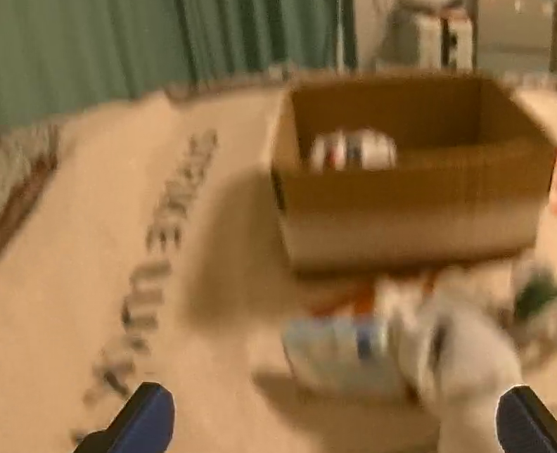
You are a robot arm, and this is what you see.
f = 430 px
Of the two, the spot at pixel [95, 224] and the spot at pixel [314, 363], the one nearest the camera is the spot at pixel [314, 363].
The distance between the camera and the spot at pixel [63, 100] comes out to 119.4 centimetres.
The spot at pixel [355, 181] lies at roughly 28.5 centimetres from the camera.
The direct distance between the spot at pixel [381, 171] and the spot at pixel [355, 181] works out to 1.9 centimetres.
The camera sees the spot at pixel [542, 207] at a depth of 29.0 centimetres.
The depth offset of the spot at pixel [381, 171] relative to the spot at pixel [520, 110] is -4.6 centimetres.
